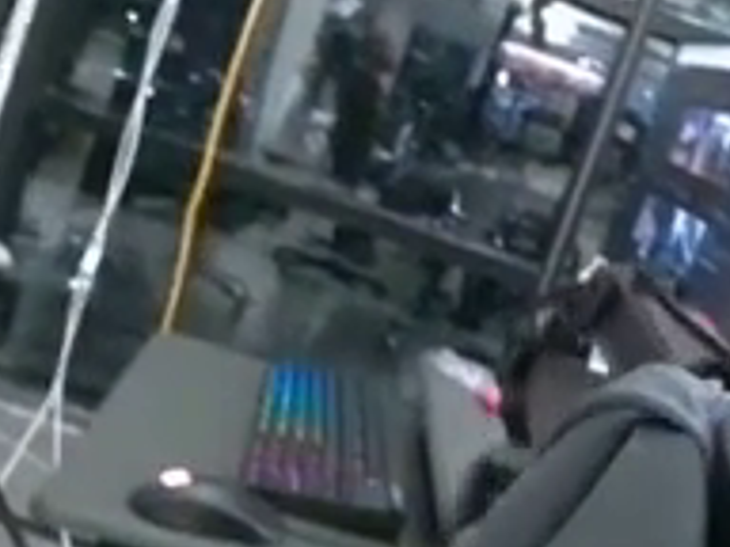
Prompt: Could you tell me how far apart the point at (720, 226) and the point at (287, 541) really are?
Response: Approx. 506 mm

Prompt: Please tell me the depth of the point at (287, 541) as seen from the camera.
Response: Approx. 1155 mm

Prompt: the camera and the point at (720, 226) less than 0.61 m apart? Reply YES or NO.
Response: NO

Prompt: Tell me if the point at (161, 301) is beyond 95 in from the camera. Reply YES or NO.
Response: YES

